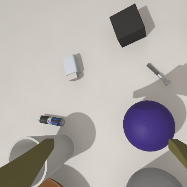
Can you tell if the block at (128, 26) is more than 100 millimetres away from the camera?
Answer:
Yes.
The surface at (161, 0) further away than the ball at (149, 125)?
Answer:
Yes.
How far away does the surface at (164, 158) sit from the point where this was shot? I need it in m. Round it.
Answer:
Around 0.22 metres.
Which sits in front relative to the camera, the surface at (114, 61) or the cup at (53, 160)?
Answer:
The cup at (53, 160).
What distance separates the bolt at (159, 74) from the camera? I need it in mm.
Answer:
Around 229 millimetres.
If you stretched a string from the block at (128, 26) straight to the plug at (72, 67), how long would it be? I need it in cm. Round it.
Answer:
Around 11 centimetres.
